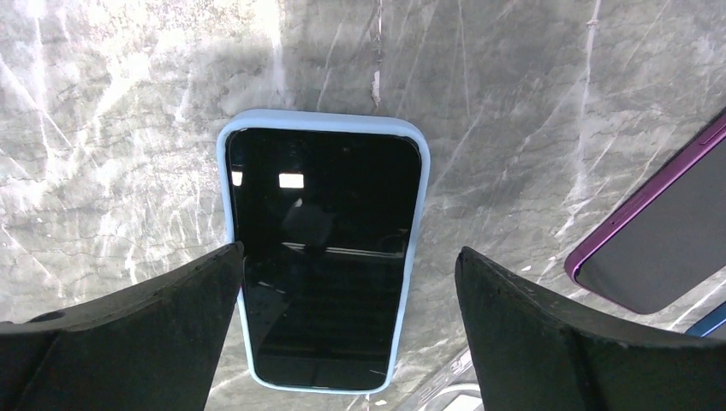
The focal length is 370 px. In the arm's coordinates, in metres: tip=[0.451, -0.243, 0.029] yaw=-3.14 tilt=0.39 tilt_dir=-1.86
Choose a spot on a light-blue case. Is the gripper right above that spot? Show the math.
Light-blue case: pixel (252, 119)
Going straight down, the gripper lands at: (345, 242)
Offset right in the image ≈ -0.032 m
Offset up in the image ≈ 0.052 m
Image right, in the arm's axes = (cos(yaw), sin(yaw)) = (cos(-3.14), sin(-3.14)) = (-1.000, -0.002)
Image up, in the arm's axes = (-sin(yaw), cos(yaw)) = (0.002, -1.000)
Move = offset right × image right + offset up × image up = -0.032 × (-1.000, -0.002) + 0.052 × (0.002, -1.000) = (0.032, -0.052) m
Goal = tip + move = (0.451, -0.243) + (0.032, -0.052) = (0.483, -0.295) m
Distance to move = √(0.032² + (-0.052)²) = 0.061 m
Lined up (within 0.02 m)? 0.061 ≥ 0.02, so no
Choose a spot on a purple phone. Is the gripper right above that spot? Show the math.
Purple phone: pixel (654, 250)
Going straight down, the gripper lands at: (345, 242)
Offset right in the image ≈ 0.150 m
Offset up in the image ≈ -0.015 m
Image right, in the arm's axes = (cos(yaw), sin(yaw)) = (cos(-3.14), sin(-3.14)) = (-1.000, -0.002)
Image up, in the arm's axes = (-sin(yaw), cos(yaw)) = (0.002, -1.000)
Move = offset right × image right + offset up × image up = 0.150 × (-1.000, -0.002) + (-0.015) × (0.002, -1.000) = (-0.150, 0.015) m
Goal = tip + move = (0.451, -0.243) + (-0.150, 0.015) = (0.301, -0.228) m
Distance to move = √((-0.150)² + 0.015²) = 0.151 m
Lined up (within 0.02 m)? 0.151 ≥ 0.02, so no
